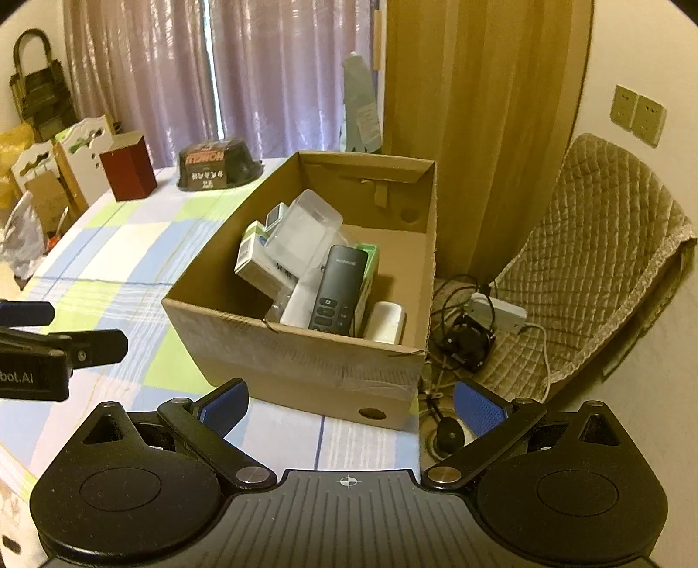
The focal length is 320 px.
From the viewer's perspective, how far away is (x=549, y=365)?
0.60 m

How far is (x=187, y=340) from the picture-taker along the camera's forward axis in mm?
265

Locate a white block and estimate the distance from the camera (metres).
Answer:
(386, 321), 0.364 metres

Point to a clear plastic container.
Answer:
(306, 232)

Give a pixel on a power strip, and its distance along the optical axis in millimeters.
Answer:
(497,308), 746 millimeters

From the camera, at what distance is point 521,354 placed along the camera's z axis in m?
0.71

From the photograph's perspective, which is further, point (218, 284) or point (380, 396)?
point (218, 284)

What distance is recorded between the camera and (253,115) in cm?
142.7

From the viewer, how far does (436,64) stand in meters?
0.56

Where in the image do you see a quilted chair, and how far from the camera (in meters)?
(607,258), 0.465 meters

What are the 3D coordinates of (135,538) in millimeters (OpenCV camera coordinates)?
(-34, 38, 33)

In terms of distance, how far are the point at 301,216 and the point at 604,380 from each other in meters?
0.68

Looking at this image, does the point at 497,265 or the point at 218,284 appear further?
the point at 497,265

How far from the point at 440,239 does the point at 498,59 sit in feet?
1.78

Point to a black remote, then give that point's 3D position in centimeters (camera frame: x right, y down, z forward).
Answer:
(336, 291), at (-1.2, -1.0, 31.6)

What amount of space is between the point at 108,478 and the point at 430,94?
31.66 inches

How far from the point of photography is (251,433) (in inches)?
11.42

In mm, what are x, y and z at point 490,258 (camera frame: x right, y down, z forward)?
(446, -136, 956)

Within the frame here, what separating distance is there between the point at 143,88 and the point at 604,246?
6.775 ft

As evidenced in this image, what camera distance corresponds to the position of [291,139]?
1539 mm

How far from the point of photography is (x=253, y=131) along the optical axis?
1489 mm
